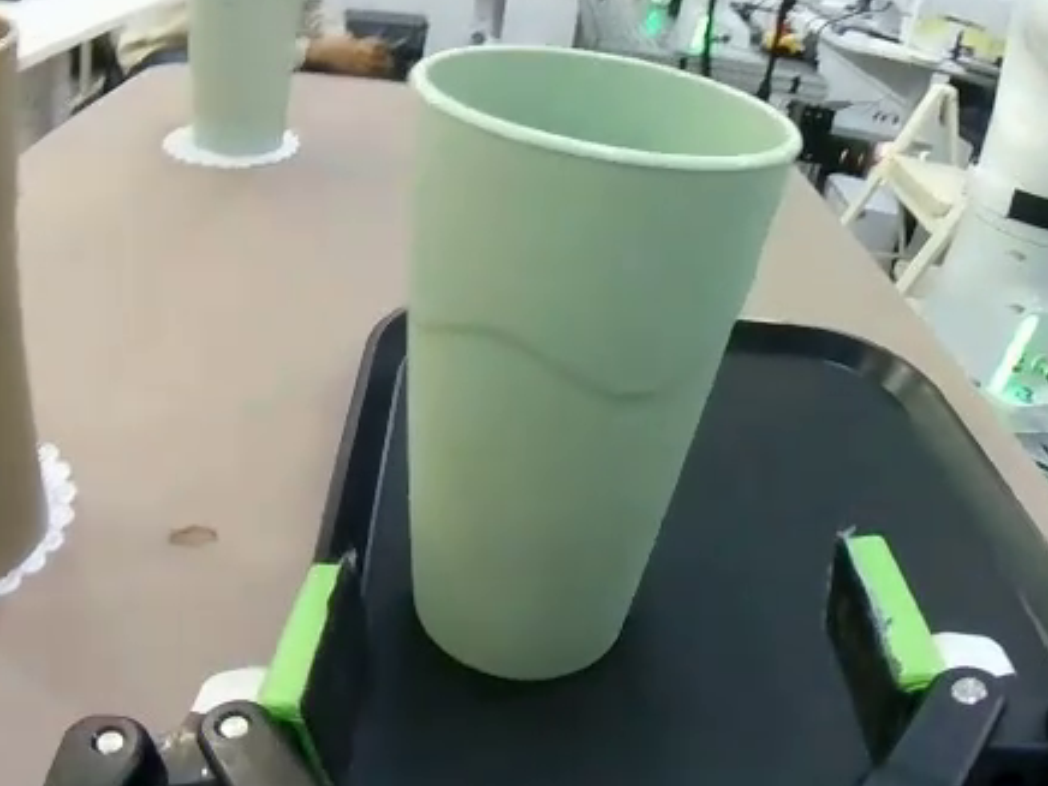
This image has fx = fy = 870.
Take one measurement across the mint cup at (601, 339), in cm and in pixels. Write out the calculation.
Actual size ≈ 16.8 cm
Endpoints: (597, 658), (606, 55)
Size in pixels = √((606 − 597)² + (658 − 55)²) = 603 px
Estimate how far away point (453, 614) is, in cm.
22.2
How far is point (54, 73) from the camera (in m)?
0.923
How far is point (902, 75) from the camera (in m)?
2.296
